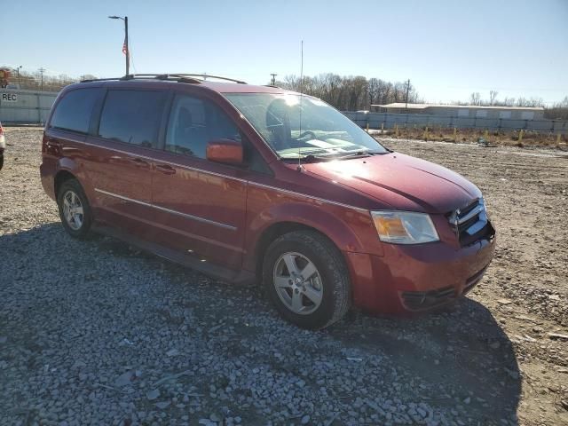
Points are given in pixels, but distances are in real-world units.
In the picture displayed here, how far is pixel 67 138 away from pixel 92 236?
122 cm

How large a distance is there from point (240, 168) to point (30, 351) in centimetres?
201

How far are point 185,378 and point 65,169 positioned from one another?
3.61 m

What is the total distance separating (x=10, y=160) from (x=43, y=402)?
1102 cm

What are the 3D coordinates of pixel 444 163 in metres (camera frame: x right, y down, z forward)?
(5.33, -1.64, 14.62)

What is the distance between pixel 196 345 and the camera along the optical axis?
3.18 m

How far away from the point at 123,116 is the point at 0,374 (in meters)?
2.79

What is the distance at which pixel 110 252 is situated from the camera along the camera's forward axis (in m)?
5.03

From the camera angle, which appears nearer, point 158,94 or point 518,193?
point 158,94

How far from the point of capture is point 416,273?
2.97m

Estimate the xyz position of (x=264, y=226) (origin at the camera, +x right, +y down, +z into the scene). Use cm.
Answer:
(-15, 11, 348)

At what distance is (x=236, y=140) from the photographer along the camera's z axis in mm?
3652

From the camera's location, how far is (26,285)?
4.07 metres

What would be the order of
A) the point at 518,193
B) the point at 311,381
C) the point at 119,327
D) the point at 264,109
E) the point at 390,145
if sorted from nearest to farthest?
the point at 311,381 < the point at 119,327 < the point at 264,109 < the point at 518,193 < the point at 390,145

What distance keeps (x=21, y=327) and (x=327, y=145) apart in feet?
9.52

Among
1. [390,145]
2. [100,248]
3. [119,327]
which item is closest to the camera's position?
[119,327]

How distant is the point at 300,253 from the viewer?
3314 mm

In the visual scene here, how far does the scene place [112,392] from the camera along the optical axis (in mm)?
2641

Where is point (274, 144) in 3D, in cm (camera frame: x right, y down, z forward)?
(-8, -57, 365)

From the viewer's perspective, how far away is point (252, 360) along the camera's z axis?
3021 mm

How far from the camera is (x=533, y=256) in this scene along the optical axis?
17.2 feet

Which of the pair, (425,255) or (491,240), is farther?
(491,240)

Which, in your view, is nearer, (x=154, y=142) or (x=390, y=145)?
(x=154, y=142)
